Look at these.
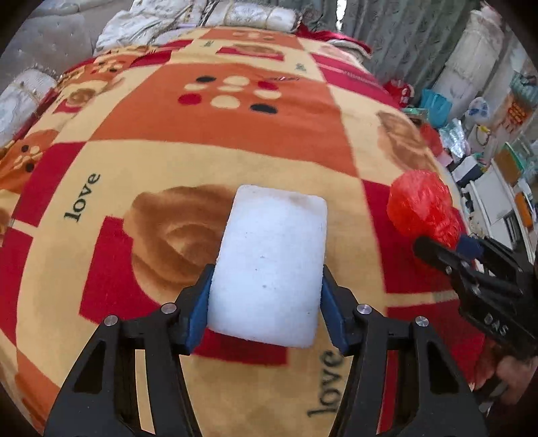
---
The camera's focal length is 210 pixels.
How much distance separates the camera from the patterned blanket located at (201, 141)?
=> 0.194m
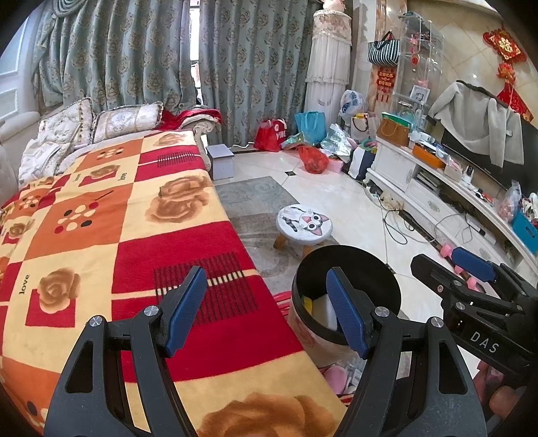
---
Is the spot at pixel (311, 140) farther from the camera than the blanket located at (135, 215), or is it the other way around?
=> The spot at pixel (311, 140)
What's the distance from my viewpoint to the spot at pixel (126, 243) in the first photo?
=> 0.133m
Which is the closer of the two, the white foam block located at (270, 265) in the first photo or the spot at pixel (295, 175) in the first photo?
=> The white foam block located at (270, 265) in the first photo
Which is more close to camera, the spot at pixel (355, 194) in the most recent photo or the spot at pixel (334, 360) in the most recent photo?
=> The spot at pixel (334, 360) in the most recent photo
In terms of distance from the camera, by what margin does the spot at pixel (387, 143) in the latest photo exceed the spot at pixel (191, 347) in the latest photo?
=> 1.143m
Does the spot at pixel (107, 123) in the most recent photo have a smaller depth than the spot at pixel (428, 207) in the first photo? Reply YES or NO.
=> NO
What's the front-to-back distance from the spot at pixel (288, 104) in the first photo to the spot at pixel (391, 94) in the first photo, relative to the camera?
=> 1.179m
